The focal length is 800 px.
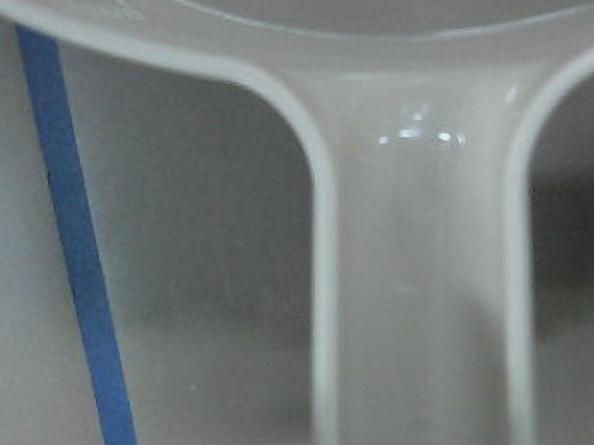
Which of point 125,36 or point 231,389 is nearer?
point 125,36

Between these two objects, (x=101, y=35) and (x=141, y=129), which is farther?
(x=141, y=129)

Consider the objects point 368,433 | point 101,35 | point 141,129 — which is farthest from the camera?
point 141,129

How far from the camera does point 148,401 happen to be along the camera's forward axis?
0.22 m

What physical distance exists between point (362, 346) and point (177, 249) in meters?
0.09

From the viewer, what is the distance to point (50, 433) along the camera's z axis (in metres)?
0.23

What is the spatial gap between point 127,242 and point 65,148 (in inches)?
1.10

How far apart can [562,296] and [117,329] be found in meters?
0.12

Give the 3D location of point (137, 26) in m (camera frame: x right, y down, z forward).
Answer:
(-0.035, -0.043, 0.184)

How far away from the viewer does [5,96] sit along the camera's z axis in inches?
8.20

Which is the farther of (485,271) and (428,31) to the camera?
(428,31)

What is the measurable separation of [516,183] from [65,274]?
0.414 feet

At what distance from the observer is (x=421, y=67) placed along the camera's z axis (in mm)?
160

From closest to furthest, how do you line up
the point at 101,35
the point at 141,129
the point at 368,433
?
the point at 368,433, the point at 101,35, the point at 141,129

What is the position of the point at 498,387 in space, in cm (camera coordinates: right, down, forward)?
(3.5, 2.8, 13.4)

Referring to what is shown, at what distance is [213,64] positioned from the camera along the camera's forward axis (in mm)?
164

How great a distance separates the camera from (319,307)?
0.14 meters

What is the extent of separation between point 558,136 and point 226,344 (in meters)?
0.10

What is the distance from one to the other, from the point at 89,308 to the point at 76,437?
39 mm

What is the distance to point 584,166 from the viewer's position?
0.19 meters

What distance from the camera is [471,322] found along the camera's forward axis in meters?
0.14

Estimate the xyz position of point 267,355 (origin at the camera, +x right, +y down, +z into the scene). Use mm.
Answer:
(-8, 35, 212)

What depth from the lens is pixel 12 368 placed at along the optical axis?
225mm
